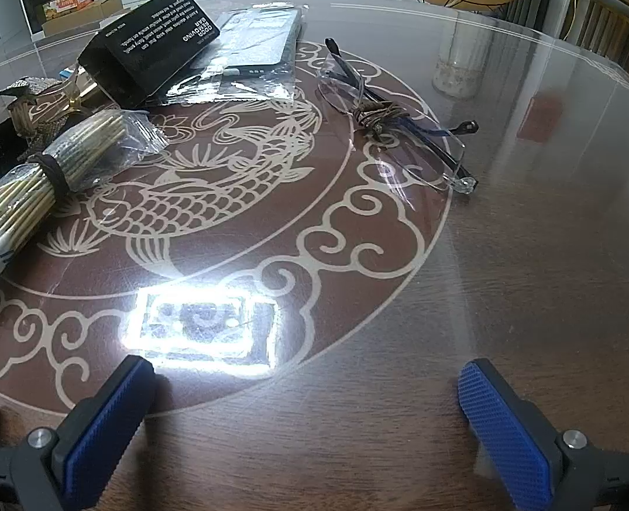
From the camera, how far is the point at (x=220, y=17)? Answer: That's 313 millimetres.
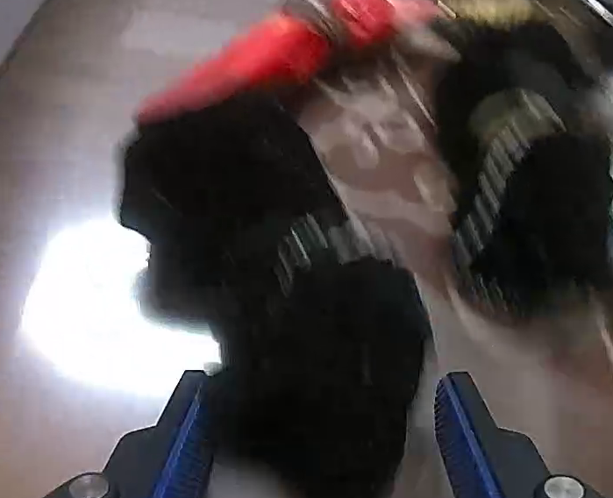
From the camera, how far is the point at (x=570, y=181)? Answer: That's 131 millimetres.
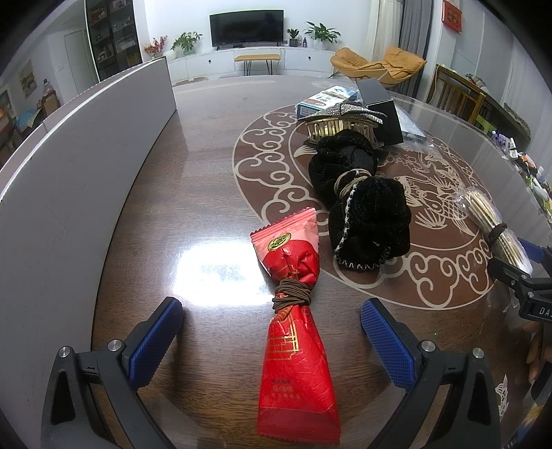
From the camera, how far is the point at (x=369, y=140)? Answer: That's 158 millimetres.
